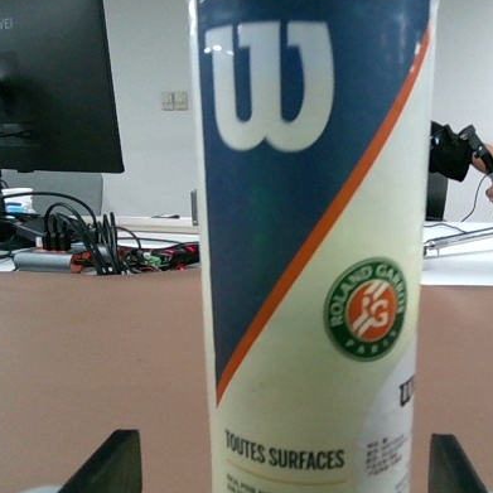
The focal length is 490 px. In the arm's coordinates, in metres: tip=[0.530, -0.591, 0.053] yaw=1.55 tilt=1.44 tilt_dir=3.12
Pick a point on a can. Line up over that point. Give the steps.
Can: at (314, 285)
Going straight down, the gripper lands: below the image
Offset right in the image ≈ 0.009 m
Offset up in the image ≈ -0.020 m (measured in the arm's xy plane; from this camera angle, the point appears above the landing spot)
Image right, in the arm's axes = (cos(yaw), sin(yaw)) = (cos(1.55), sin(1.55)) = (0.021, 1.000)
Image up, in the arm's axes = (-sin(yaw), cos(yaw)) = (-1.000, 0.021)
Move = offset right · image right + offset up · image up = 0.009 · (0.021, 1.000) + (-0.020) · (-1.000, 0.021) = (0.020, 0.009) m
New position = tip + move = (0.530, -0.591) + (0.020, 0.009) = (0.550, -0.582) m
Length of the move = √(0.020² + 0.009²) = 0.022 m
Lined up before the move (within 0.02 m)? 0.022 ≥ 0.02, so no
